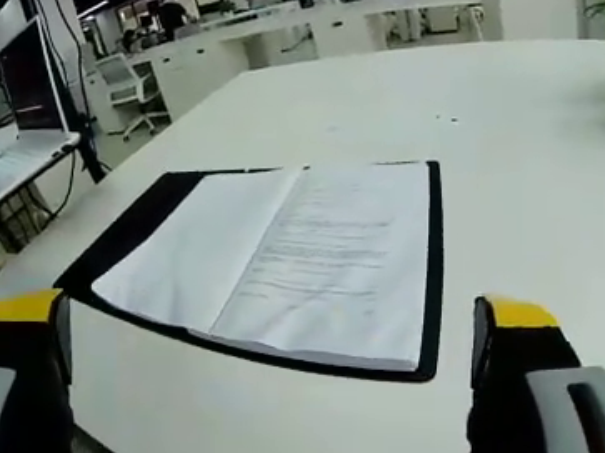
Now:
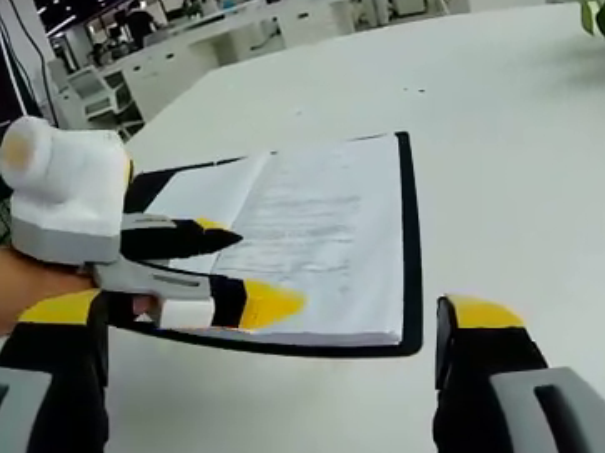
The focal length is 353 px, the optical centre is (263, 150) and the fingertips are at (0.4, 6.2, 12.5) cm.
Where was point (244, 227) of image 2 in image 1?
[273, 242]
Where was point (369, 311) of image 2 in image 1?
[392, 337]
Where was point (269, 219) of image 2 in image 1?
[299, 236]
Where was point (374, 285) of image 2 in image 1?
[398, 312]
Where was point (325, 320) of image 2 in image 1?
[350, 342]
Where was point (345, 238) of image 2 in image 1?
[374, 264]
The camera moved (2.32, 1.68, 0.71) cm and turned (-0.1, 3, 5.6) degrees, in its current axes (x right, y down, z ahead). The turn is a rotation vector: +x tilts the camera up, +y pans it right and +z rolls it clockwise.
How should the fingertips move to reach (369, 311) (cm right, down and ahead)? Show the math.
Match in image 1: (392, 337)
Lens distortion: too large to triangulate
Estimated depth ≈ 23.4 cm
Right of the camera ≈ 7.8 cm
Down from the camera ≈ 11.9 cm
From the fingertips = (right, down, depth) - fingertips = (7.8, 11.9, 23.4) - (0.4, 6.2, 12.5) = (7.4, 5.7, 10.9) cm
Would closing now pinch that exact spot? no
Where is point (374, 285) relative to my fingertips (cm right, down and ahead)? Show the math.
Match in image 1: (398, 312)
Lens distortion: too large to triangulate
Estimated depth ≈ 25.4 cm
Right of the camera ≈ 8.7 cm
Down from the camera ≈ 10.7 cm
From the fingertips = (right, down, depth) - fingertips = (8.7, 10.7, 25.4) - (0.4, 6.2, 12.5) = (8.3, 4.5, 12.9) cm
Would closing now pinch that exact spot? no
